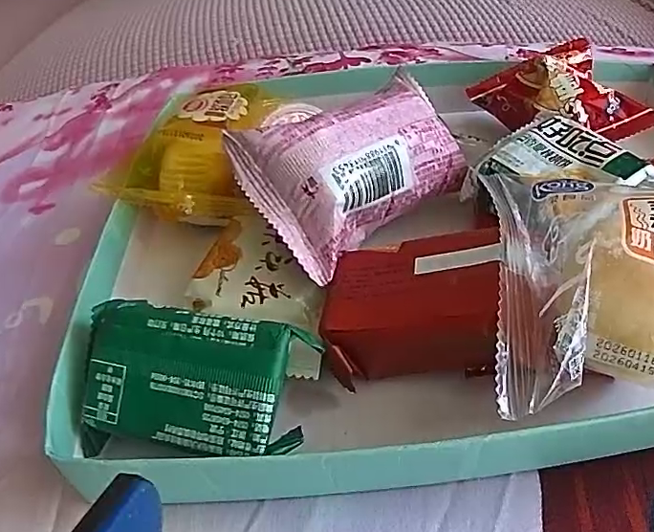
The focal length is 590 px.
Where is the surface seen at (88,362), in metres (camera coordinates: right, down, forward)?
(-0.082, 0.031, 0.187)

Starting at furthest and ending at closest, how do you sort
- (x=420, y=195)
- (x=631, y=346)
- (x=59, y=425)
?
(x=420, y=195) > (x=59, y=425) > (x=631, y=346)

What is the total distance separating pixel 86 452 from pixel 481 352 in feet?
0.432

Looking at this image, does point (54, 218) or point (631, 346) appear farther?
point (54, 218)

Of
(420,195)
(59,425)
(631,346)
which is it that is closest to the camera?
(631,346)

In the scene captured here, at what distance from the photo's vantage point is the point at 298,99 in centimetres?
32.5

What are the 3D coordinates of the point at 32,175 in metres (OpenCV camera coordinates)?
(-0.190, -0.059, 0.340)

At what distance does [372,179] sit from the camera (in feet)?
0.678

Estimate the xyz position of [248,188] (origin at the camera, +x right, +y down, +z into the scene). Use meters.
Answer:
(-0.028, -0.027, 0.205)

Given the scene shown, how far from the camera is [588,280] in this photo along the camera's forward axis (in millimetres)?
139

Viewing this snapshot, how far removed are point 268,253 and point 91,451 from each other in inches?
3.81

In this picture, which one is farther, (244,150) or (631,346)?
(244,150)

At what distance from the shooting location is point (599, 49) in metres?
0.383

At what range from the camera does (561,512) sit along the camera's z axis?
0.495ft

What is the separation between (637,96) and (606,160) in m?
0.143

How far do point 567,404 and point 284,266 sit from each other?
4.36 inches

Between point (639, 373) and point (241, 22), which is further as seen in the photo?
point (241, 22)

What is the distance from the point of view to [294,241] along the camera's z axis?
0.197 metres

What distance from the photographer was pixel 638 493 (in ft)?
0.492

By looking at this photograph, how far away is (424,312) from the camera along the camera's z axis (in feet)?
0.575

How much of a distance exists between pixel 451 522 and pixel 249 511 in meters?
0.061

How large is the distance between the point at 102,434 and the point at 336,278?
0.095 meters

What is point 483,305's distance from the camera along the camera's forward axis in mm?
169
